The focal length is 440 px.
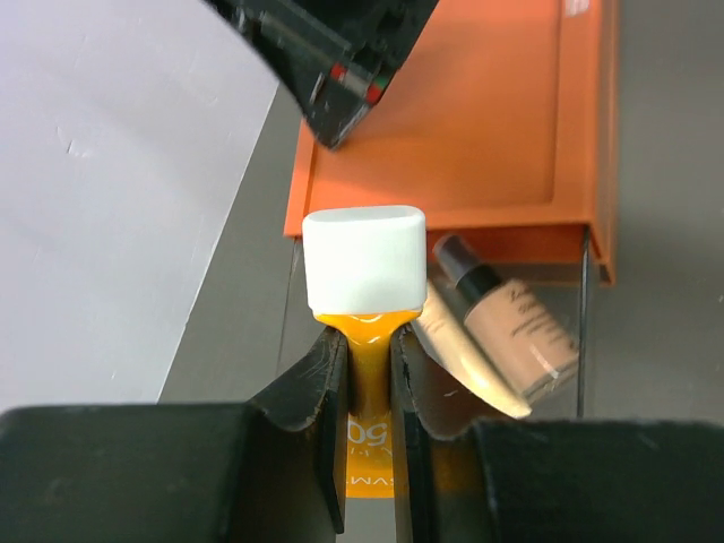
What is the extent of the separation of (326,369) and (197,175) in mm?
438

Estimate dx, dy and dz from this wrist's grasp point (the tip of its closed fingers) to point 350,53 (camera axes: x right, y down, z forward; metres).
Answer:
(-0.007, -0.094, 0.001)

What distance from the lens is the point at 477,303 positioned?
23.0 centimetres

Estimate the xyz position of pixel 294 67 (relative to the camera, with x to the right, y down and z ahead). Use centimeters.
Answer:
(-3.3, -9.4, 20.1)

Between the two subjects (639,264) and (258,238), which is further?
(258,238)

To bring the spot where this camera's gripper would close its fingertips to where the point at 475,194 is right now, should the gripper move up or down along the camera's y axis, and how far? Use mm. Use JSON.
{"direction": "up", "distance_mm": 55}

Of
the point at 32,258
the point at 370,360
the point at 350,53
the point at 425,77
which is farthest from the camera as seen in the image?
the point at 32,258

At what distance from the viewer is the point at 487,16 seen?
8.68 inches

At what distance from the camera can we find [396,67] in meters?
0.16

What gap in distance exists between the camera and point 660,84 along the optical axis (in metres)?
0.30

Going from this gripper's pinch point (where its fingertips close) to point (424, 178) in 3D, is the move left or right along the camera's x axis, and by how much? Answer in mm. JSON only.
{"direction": "right", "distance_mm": 27}

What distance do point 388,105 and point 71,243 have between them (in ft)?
1.09

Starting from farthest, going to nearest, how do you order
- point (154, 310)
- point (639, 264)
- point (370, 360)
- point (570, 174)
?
point (154, 310), point (639, 264), point (570, 174), point (370, 360)

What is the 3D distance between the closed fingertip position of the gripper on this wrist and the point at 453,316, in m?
0.11

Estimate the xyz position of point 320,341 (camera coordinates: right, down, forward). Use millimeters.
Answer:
(-13, 19, 122)

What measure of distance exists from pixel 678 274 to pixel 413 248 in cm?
23.9

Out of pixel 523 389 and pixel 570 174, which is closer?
pixel 570 174

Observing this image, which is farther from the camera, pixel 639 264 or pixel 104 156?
pixel 104 156

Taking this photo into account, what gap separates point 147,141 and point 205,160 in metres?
0.06

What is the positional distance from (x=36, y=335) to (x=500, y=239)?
0.41 metres

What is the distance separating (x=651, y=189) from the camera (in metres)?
0.29

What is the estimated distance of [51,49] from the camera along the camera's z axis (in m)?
0.35

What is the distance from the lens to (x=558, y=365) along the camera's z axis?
0.20 meters

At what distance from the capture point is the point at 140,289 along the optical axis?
0.46 m

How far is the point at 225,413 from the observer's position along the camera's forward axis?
0.115ft

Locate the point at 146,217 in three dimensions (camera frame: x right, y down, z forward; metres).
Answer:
(-0.226, -0.056, 0.448)

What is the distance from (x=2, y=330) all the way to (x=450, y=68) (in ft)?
1.38
